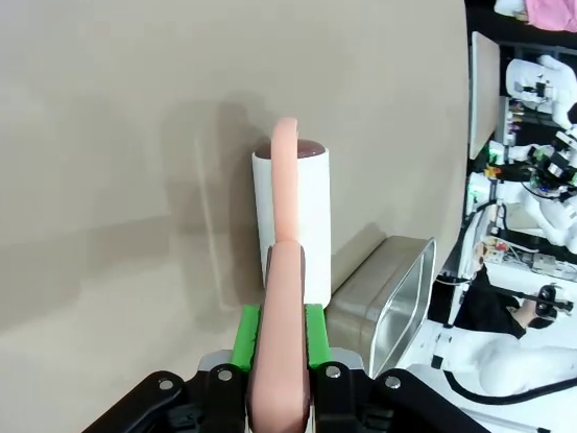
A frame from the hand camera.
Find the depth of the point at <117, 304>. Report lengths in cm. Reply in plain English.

The point at <117, 304> lies at roughly 16.5 cm from the camera.

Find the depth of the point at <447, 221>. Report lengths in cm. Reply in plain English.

The point at <447, 221> lies at roughly 74.3 cm from the camera.

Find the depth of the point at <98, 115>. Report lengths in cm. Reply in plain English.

The point at <98, 115> lies at roughly 14.3 cm from the camera.

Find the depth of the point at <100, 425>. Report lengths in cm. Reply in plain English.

The point at <100, 425> lies at roughly 7.8 cm from the camera.

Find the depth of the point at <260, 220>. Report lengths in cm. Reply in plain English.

The point at <260, 220> lies at roughly 22.4 cm from the camera.

